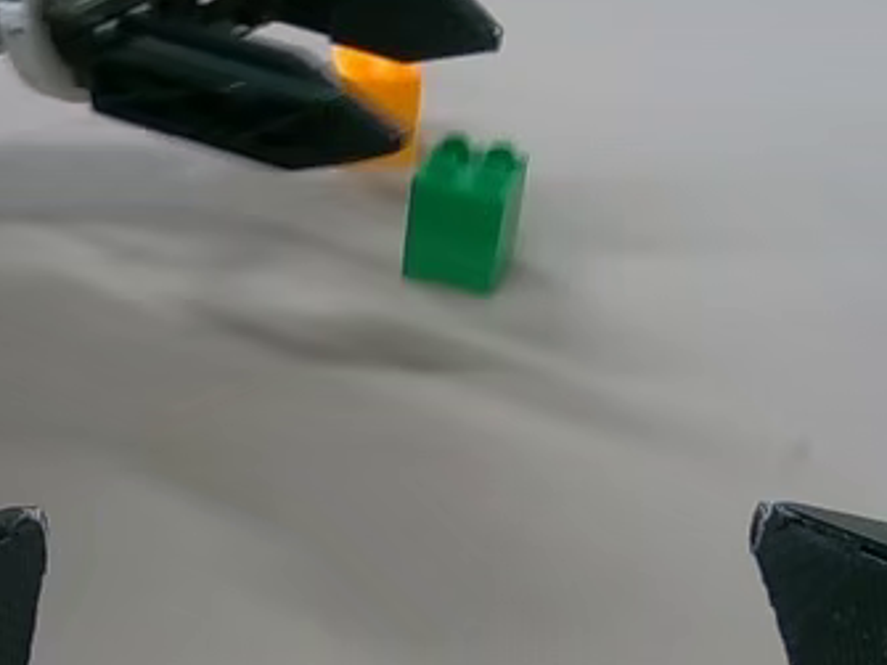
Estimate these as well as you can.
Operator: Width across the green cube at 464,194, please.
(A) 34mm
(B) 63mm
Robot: A
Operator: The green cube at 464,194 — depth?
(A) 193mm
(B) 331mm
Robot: B
